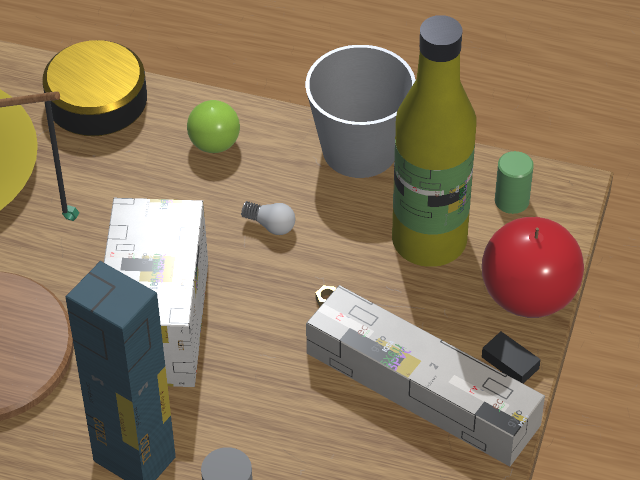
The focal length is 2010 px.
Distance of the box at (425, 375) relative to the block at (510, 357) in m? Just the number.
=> 0.08
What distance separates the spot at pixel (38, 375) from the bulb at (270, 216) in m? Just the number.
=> 0.23
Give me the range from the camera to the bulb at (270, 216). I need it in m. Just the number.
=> 1.59
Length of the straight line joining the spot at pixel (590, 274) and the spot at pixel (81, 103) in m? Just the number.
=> 1.05
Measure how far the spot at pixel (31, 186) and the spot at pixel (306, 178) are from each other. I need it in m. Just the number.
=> 0.22
